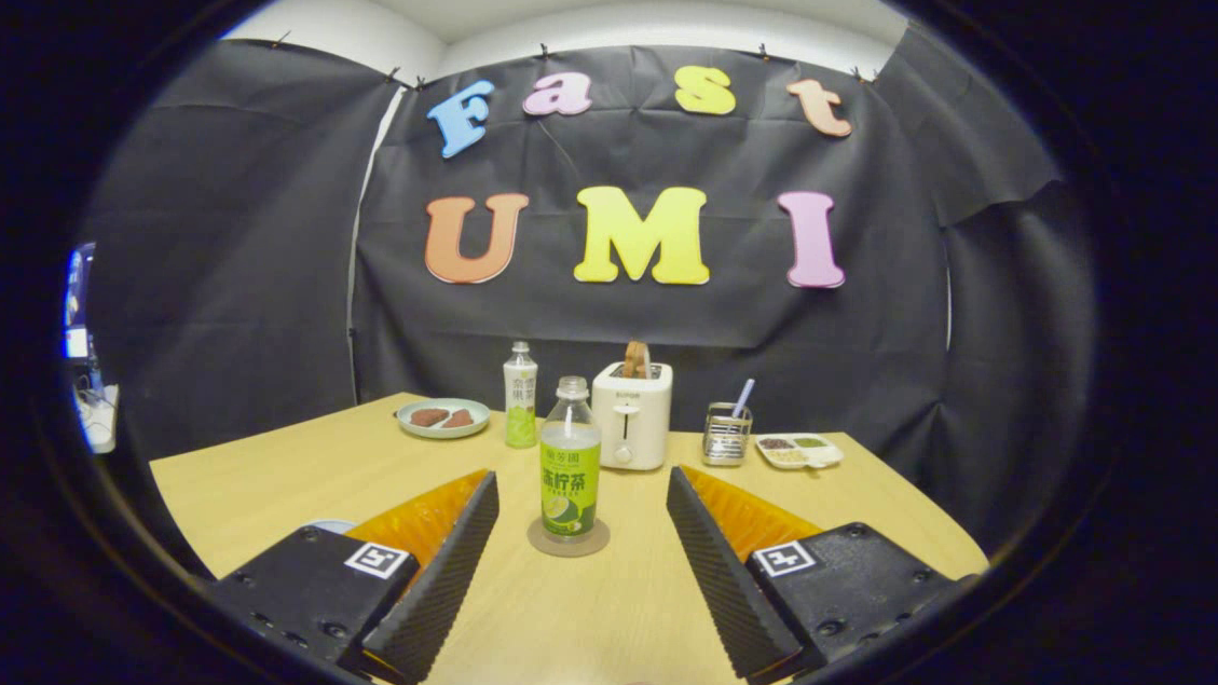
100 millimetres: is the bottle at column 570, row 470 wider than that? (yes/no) no
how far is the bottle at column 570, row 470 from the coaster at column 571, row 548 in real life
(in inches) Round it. distance from the coaster at column 571, row 548 to the bottle at column 570, row 470 is roughly 4 inches
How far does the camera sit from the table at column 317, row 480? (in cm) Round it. The estimated depth of the table at column 317, row 480 from the camera is 33 centimetres.
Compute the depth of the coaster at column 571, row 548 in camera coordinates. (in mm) The z-distance from the camera to the coaster at column 571, row 548 is 294 millimetres.
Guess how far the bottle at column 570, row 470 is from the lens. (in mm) Measured from the camera, the bottle at column 570, row 470 is 293 millimetres away.
